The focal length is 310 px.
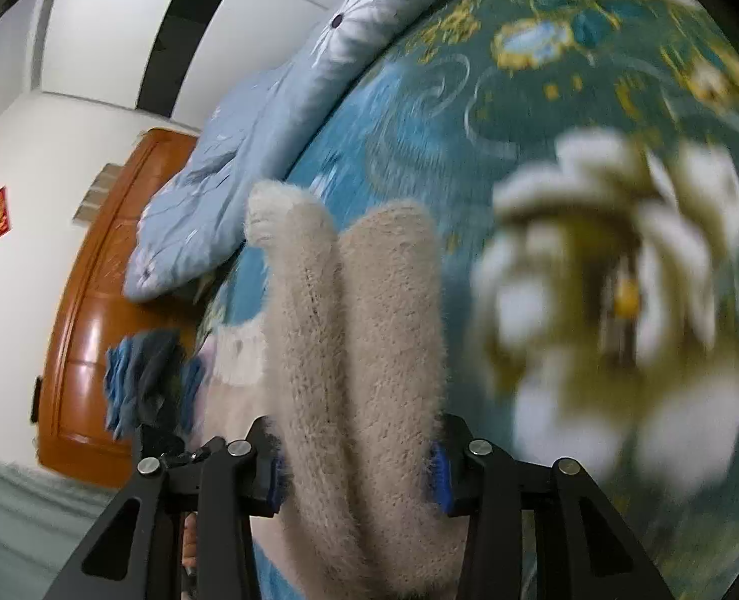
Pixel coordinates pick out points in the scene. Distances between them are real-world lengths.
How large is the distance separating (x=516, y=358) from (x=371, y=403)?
0.251ft

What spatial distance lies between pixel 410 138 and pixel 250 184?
45.1 centimetres

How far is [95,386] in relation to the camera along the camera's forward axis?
0.708 m

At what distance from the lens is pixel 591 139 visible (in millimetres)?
111

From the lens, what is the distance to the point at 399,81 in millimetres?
293

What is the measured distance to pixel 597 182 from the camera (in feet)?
0.353

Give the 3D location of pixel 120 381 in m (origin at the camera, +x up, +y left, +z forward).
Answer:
(-0.154, 0.483, 0.438)

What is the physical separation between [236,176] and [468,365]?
0.738 metres

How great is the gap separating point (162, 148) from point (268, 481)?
1.791 meters

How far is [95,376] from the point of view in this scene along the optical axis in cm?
72.2

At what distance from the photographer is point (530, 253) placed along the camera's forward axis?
134 millimetres

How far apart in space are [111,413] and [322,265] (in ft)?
2.338

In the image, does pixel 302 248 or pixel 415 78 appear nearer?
pixel 302 248

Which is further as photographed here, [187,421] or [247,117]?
[247,117]

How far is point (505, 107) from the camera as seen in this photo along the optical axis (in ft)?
0.535

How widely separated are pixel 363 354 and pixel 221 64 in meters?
1.919

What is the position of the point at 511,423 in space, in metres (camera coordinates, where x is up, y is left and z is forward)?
(-0.054, -0.064, 0.119)

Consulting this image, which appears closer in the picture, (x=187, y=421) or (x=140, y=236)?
(x=187, y=421)

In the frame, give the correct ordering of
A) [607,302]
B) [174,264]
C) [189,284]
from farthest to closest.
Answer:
[189,284]
[174,264]
[607,302]

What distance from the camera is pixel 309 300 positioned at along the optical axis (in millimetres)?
97

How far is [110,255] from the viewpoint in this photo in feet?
2.976

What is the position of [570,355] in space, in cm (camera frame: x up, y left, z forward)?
(-2.2, -8.3, 10.6)

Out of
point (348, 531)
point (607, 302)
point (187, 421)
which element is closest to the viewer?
point (348, 531)
